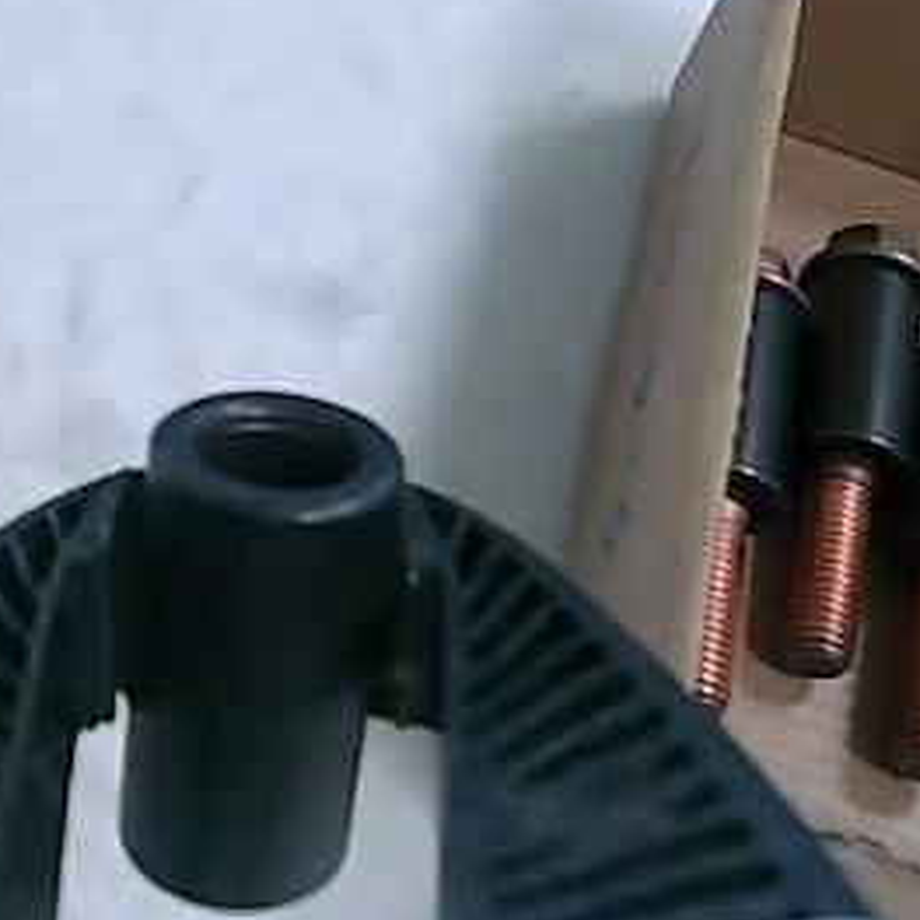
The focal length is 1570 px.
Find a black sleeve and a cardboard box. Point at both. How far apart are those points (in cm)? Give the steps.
Black sleeve: at (257, 655), depth ≈ 12.3 cm
Cardboard box: at (704, 327), depth ≈ 19.3 cm
Gap across the image ≈ 5.7 cm
Depth gap = 19.3 - 12.3 = 7.0 cm
Distance = √(gap across the image² + depth gap²) = √(5.7² + 7.0²) = 9.0 cm
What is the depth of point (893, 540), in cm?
22.9
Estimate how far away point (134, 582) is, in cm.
12.7
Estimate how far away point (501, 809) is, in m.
0.09
